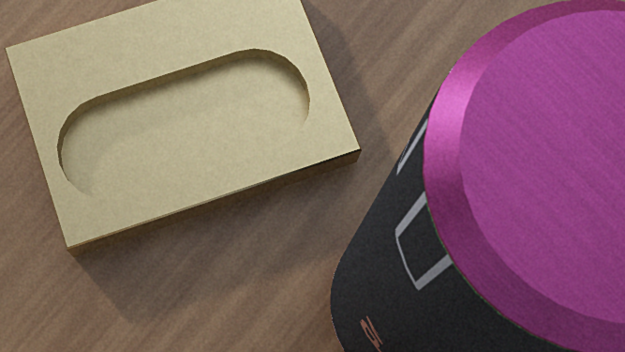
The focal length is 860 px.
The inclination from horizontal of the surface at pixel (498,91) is 0 degrees.
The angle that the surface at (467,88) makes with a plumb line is 45 degrees.
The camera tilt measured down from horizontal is 72 degrees.
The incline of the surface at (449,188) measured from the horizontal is 45 degrees.
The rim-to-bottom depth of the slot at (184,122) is 0.6 centimeters.
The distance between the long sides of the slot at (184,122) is 3.2 centimeters.
